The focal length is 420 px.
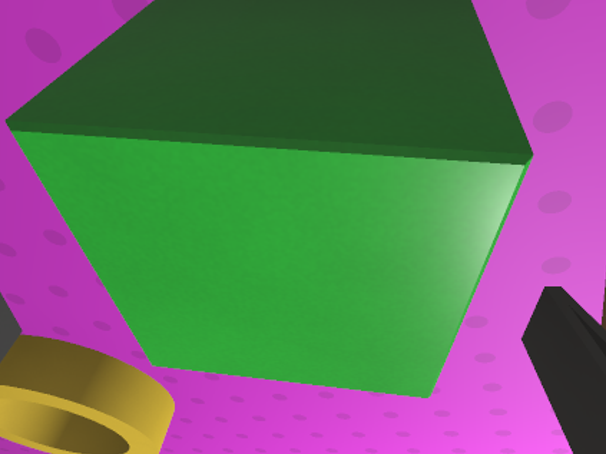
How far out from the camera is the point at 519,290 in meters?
0.129

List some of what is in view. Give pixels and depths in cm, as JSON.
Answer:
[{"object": "cube", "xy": [287, 176], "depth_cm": 4.3}]

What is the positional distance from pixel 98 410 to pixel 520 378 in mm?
182

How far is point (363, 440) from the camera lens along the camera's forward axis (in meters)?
0.239

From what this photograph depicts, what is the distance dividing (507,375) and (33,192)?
0.597 ft

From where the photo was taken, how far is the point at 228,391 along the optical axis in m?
0.217

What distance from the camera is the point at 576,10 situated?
0.074 m

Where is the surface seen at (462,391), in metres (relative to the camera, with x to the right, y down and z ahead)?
(0.070, 0.072, 0.181)

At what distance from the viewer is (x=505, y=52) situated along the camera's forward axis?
0.264ft

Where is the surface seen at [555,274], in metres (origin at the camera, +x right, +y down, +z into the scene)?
(0.075, 0.014, 0.121)

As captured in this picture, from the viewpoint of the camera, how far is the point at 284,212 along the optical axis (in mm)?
47

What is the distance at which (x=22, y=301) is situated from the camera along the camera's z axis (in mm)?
181

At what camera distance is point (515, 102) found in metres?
0.087
